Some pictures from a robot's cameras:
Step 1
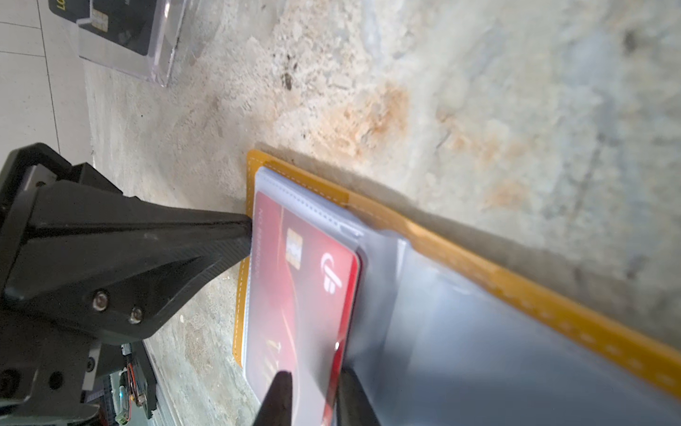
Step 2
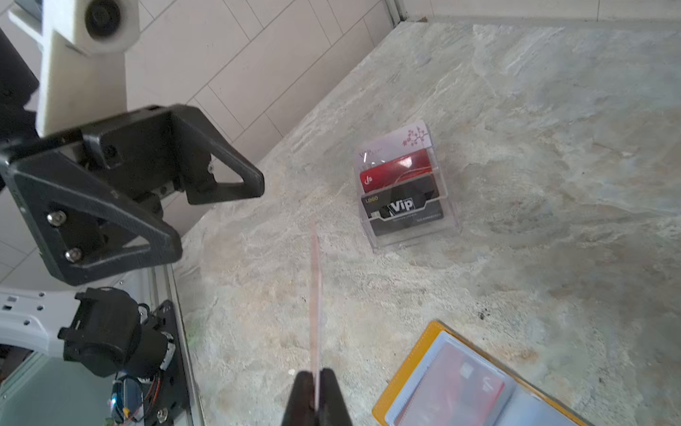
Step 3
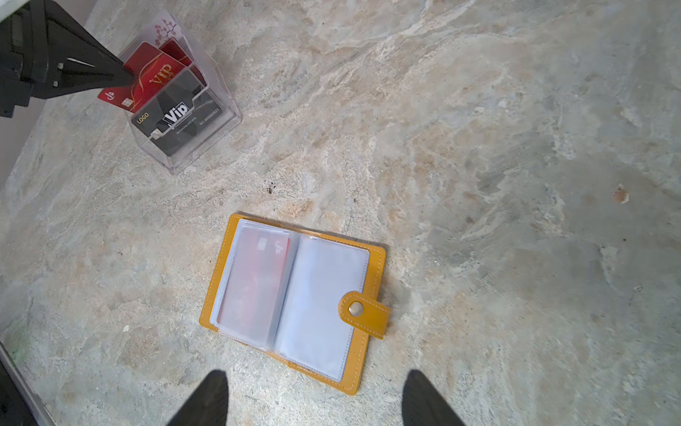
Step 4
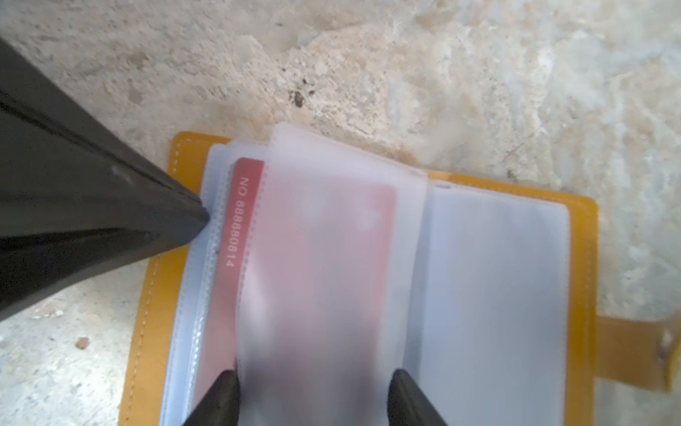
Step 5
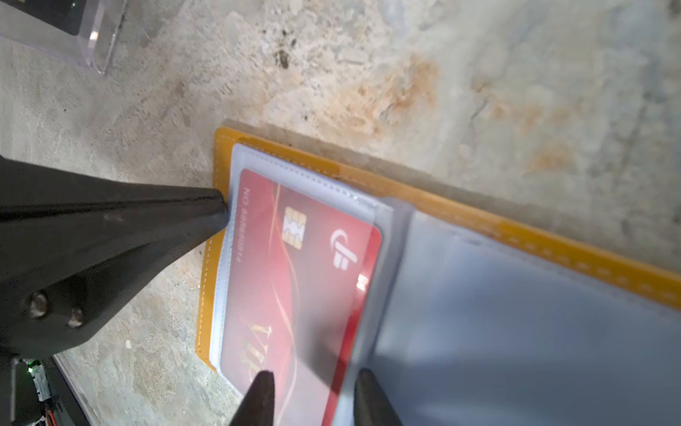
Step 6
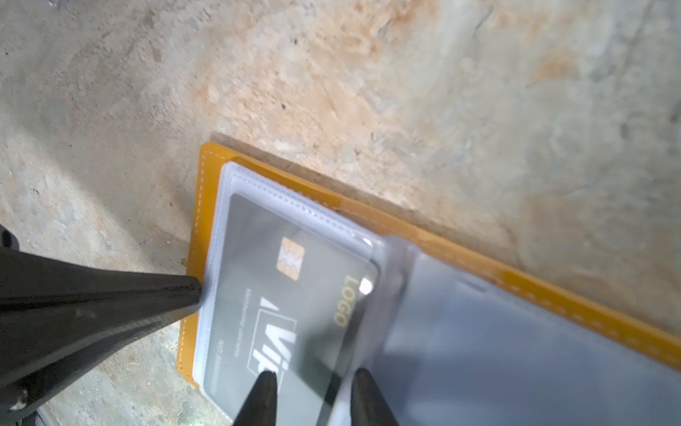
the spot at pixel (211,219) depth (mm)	115
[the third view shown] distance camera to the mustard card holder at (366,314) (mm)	223
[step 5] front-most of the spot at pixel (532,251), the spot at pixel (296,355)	spot at pixel (532,251)
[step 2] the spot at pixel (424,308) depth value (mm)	349
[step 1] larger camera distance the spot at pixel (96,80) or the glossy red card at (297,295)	spot at pixel (96,80)
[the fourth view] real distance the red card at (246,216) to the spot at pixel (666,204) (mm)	171
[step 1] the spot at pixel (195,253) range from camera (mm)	117
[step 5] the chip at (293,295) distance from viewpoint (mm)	103
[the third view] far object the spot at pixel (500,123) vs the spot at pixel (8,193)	spot at pixel (8,193)
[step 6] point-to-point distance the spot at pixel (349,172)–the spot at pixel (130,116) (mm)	110
